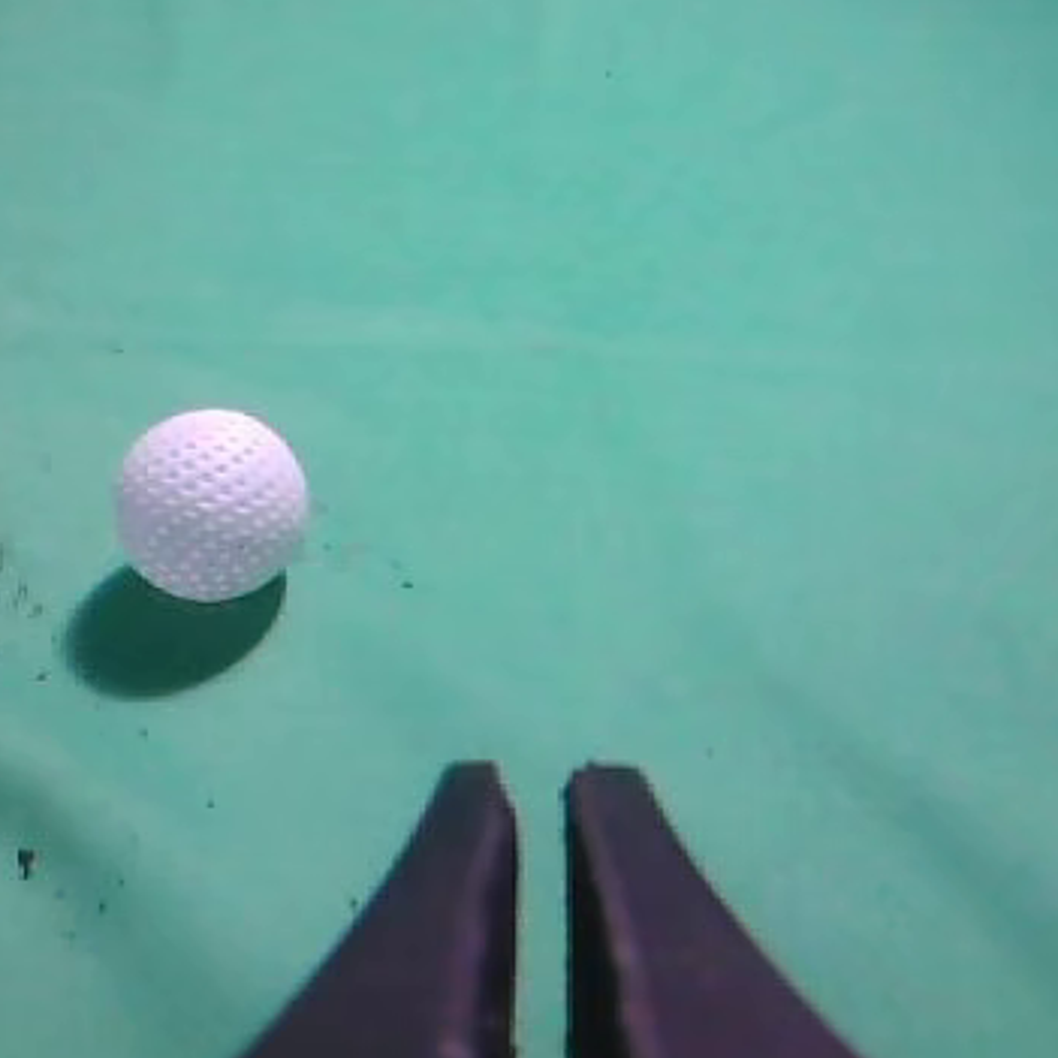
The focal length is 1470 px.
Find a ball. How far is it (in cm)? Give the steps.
Location: (215, 501)
Edges: (116, 506), (308, 506)
Span in pixels = 308 - 116 = 192 px
Actual span ≈ 3.8 cm
Depth = focal length * actual span / span in pixels = 1470 * 3.8 / 192 = 29.1 cm
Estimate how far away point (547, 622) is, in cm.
31.1
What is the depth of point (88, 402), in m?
0.371
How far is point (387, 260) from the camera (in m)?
0.422
